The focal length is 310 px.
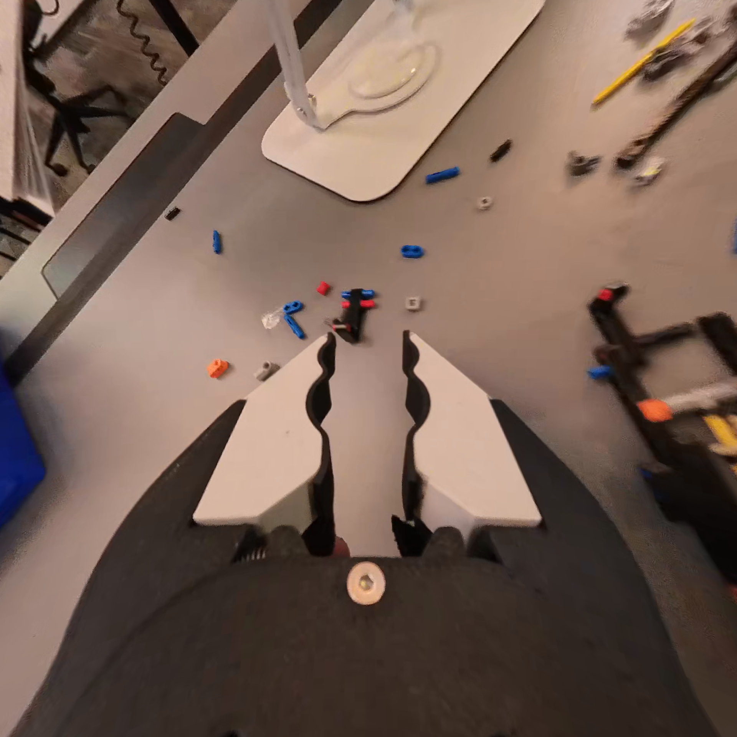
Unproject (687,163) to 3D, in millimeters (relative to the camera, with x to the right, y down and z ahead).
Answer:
(182, -117, 176)

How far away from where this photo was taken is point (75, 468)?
26.3 centimetres

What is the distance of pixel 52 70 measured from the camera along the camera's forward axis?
8.482 feet

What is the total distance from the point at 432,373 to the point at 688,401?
12.6cm

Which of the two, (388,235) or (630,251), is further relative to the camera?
(388,235)

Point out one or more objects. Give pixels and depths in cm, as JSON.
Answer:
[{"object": "half-built lego chassis", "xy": [674, 402], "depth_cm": 13.3}, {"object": "grey bench", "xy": [498, 255], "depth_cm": 19.7}]

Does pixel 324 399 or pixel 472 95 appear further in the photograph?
pixel 472 95

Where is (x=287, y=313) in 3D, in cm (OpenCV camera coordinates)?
(-6.2, -4.1, 23.4)

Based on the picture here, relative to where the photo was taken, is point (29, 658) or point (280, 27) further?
point (29, 658)

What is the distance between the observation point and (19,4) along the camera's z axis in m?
0.113

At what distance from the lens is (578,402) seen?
161 mm

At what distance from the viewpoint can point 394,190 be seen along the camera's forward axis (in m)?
0.238

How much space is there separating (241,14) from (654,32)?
45.8 cm

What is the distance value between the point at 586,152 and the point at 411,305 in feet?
0.482

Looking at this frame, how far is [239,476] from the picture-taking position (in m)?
0.071

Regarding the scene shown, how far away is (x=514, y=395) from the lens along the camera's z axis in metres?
0.172

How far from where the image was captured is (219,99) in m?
0.354

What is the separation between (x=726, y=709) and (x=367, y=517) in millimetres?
156
